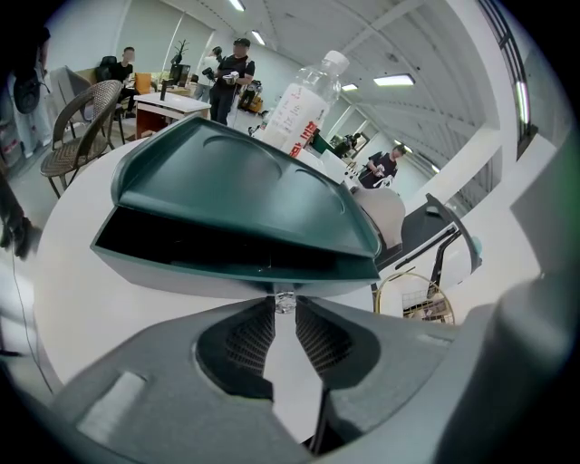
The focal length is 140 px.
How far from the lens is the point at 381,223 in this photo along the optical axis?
0.912m

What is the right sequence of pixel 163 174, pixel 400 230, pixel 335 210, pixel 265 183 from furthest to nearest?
pixel 400 230 → pixel 335 210 → pixel 265 183 → pixel 163 174

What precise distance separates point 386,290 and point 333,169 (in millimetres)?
3488

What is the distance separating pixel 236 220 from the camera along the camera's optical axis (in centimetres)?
7.8

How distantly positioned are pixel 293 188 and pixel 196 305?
0.451 feet

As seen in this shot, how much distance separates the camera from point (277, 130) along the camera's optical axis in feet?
0.511

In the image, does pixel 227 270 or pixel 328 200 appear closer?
pixel 227 270

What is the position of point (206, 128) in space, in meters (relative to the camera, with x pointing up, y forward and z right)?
(0.111, 0.116, -0.088)

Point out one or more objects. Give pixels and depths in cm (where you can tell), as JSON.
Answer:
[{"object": "box", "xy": [236, 181], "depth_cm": 9.8}, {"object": "bottle", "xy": [299, 100]}, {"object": "drawer", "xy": [227, 270], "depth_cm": 11.9}, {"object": "counter", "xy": [68, 272]}]

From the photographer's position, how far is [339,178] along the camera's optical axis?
3.567m

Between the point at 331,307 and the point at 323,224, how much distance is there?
0.252 feet

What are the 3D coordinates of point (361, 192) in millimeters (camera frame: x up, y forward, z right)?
(265, 898, 535)

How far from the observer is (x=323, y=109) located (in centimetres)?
13.6

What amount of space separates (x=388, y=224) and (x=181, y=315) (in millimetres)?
1147

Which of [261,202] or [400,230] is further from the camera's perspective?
[400,230]

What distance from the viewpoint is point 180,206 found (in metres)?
0.062

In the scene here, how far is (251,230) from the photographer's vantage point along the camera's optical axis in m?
0.082

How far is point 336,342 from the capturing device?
62 mm
